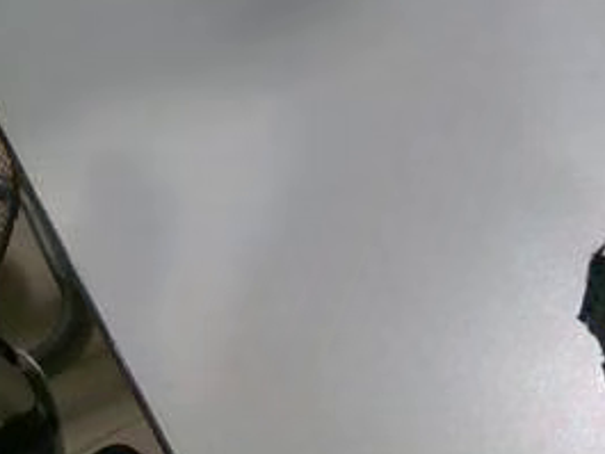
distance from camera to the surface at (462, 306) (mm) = 165
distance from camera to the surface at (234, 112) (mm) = 185
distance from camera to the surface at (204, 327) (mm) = 165
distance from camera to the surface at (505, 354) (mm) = 161
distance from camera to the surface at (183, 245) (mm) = 172
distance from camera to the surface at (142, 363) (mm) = 162
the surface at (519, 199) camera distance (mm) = 174
